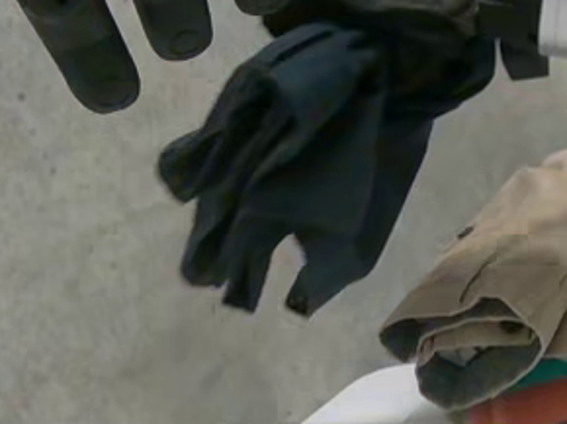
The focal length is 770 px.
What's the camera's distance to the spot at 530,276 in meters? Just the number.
0.524
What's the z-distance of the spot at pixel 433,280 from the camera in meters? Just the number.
0.623
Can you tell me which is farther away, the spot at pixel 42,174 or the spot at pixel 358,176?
spot at pixel 42,174
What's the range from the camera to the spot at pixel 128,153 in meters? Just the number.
0.855
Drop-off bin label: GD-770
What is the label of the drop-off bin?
The drop-off bin's label is GD-770.
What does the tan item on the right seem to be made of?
Fabric
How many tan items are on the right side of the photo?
There is one tan item on the right side.
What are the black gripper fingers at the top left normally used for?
They are normally used for grasping and holding objects.
